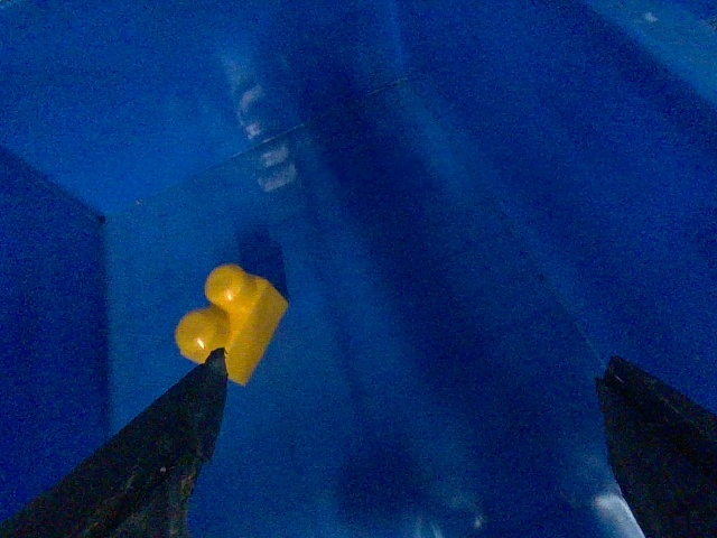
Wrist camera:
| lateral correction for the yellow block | left |
